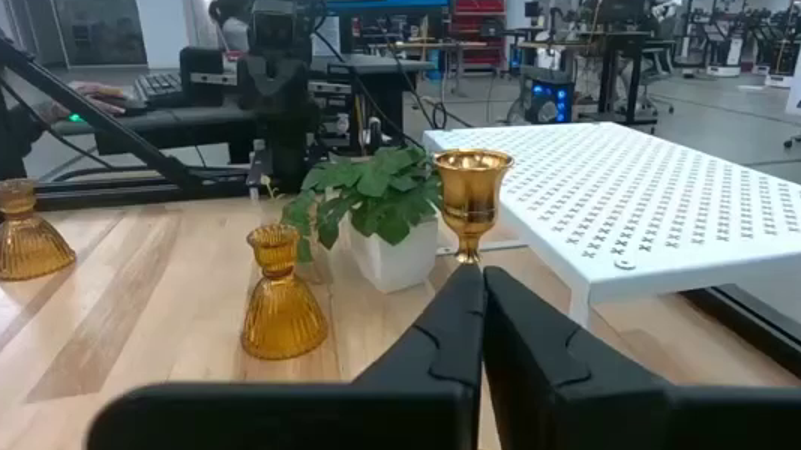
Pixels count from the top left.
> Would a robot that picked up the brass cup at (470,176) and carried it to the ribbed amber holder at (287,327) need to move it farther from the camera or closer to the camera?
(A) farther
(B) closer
(A)
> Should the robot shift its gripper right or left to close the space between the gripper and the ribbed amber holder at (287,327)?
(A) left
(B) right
(A)
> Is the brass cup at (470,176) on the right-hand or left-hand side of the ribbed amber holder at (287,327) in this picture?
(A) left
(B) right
(B)
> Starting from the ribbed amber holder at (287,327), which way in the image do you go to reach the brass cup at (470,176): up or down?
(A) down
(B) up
(B)
